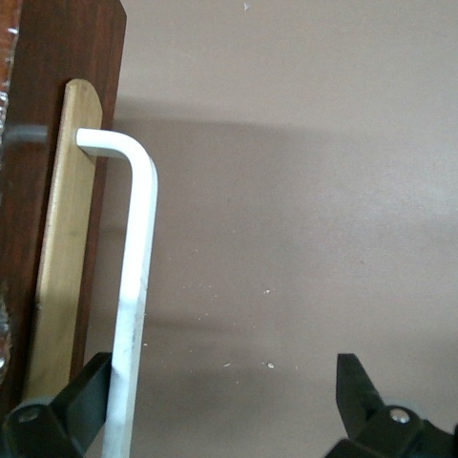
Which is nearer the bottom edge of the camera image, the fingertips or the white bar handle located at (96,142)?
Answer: The fingertips.
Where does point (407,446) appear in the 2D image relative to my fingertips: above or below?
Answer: Below.
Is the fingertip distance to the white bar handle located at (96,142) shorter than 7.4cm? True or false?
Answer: False.
